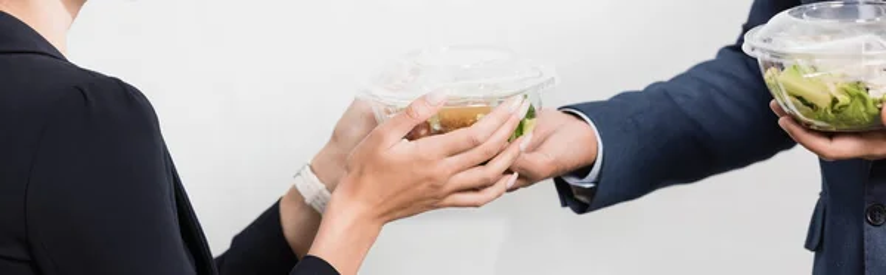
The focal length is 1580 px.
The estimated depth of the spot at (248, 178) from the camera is 1.75 meters.
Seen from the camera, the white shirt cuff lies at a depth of 1.54 meters.
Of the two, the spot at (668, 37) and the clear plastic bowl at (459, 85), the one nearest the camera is the clear plastic bowl at (459, 85).
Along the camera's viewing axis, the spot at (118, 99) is 1.16 meters out.
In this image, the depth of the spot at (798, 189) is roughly 1.77 meters.
